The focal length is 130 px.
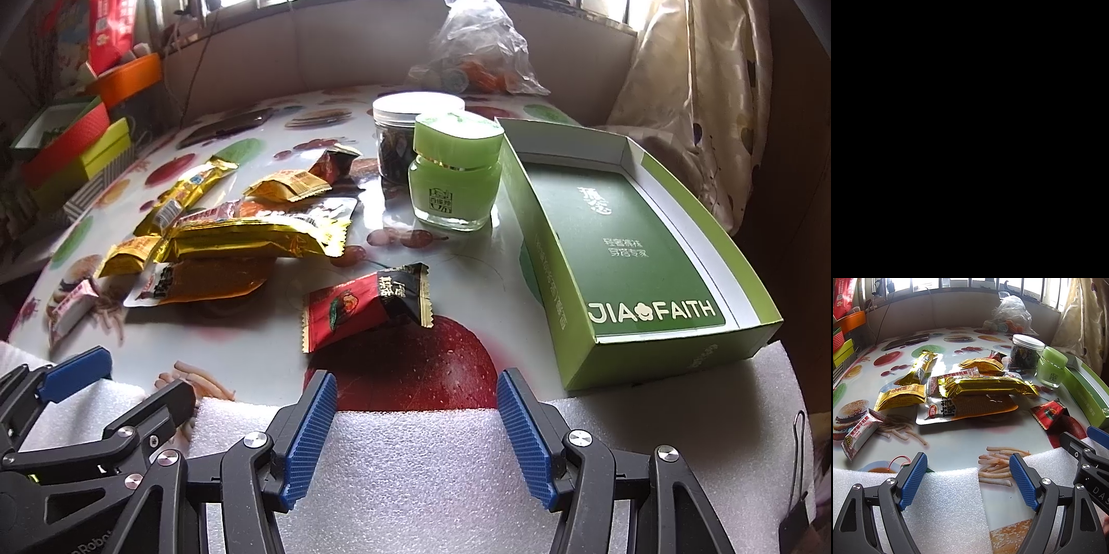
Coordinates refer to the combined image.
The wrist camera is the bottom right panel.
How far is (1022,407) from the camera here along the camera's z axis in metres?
0.17

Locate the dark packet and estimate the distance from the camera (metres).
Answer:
[994, 355], 0.230 metres

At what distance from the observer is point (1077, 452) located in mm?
94

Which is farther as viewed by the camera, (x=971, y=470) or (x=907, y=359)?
(x=907, y=359)

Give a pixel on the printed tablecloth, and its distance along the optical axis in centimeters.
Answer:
(959,435), 13.8 centimeters

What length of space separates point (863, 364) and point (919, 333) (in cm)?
29.0

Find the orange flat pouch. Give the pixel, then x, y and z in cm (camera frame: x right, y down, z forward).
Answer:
[968, 409], at (-0.3, -0.7, 15.3)

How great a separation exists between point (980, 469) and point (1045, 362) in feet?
0.66

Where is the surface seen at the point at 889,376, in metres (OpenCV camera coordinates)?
(-0.163, -0.080, 0.215)

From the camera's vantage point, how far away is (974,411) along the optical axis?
152 millimetres

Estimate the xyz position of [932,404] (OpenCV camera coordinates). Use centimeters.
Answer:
(-4.8, -1.5, 15.7)

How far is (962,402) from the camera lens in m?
0.16

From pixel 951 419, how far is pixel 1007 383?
0.276 feet

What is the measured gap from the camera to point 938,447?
0.13m

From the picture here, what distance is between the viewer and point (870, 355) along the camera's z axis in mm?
319

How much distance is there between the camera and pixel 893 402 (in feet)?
0.49

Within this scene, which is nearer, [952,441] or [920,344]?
[952,441]

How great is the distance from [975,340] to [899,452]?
0.38m

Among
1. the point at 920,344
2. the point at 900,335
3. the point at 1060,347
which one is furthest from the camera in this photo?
the point at 1060,347

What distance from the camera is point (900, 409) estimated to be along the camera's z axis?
0.16 metres
